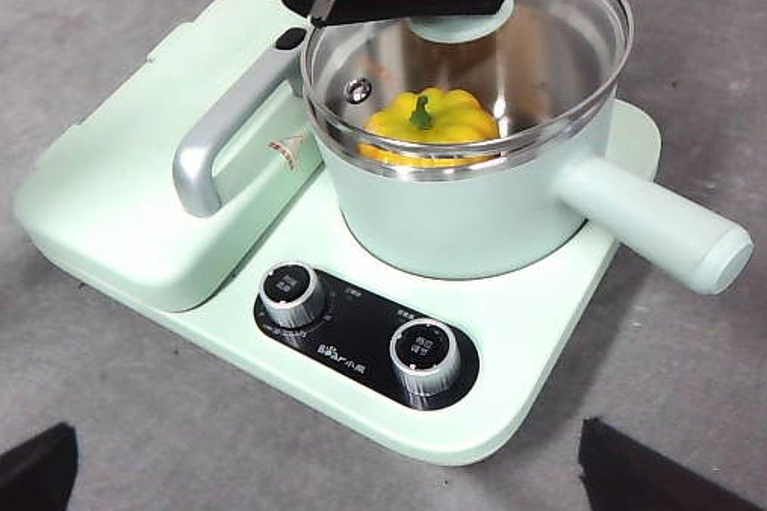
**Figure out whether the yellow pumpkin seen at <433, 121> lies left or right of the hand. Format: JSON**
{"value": "right"}

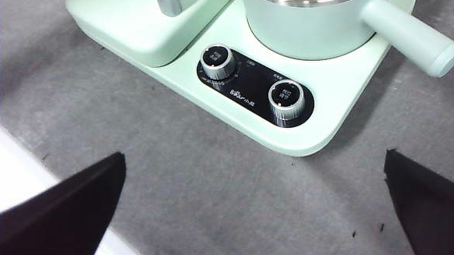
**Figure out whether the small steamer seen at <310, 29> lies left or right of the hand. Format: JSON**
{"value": "right"}

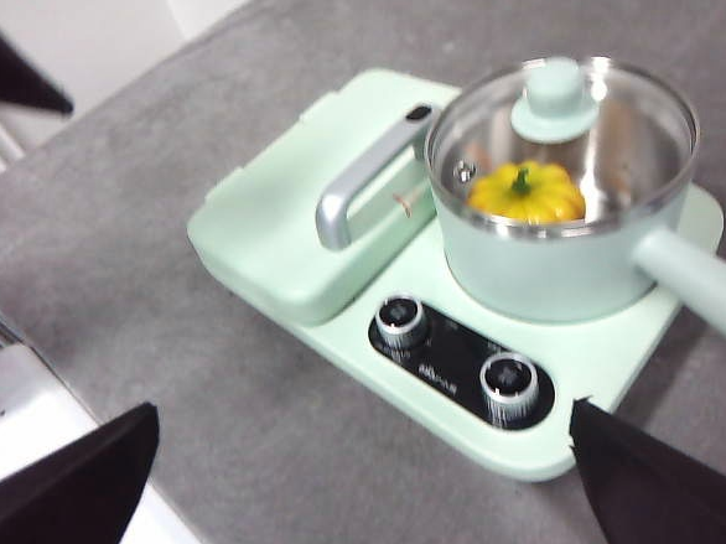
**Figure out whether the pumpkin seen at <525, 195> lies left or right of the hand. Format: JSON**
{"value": "right"}

